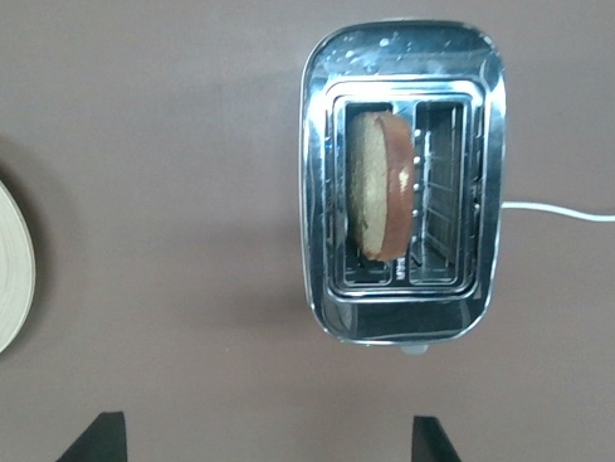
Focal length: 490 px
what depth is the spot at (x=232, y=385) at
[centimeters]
The depth is 59.8 centimeters.
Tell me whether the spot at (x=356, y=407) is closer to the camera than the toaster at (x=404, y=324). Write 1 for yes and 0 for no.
0
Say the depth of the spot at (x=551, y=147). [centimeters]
Somewhere near 54.4 centimeters.
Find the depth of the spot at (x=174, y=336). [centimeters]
Depth: 58.8 centimeters.
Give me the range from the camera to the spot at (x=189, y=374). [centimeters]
Roughly 59.6 centimeters.
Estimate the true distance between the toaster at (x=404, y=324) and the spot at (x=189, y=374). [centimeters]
roughly 32.1 centimeters
